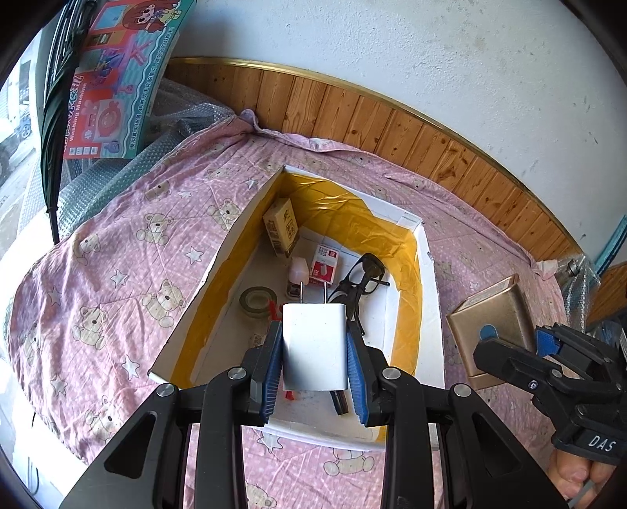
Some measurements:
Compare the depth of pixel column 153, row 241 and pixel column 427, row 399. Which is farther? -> That would be pixel column 153, row 241.
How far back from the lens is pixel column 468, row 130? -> About 49.0 centimetres.
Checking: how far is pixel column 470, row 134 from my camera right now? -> Pixel column 470, row 134 sits about 49.6 centimetres away.
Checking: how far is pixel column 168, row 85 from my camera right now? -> It's about 42.4 centimetres away.
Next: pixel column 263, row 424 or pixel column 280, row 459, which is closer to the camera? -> Pixel column 263, row 424 is nearer.
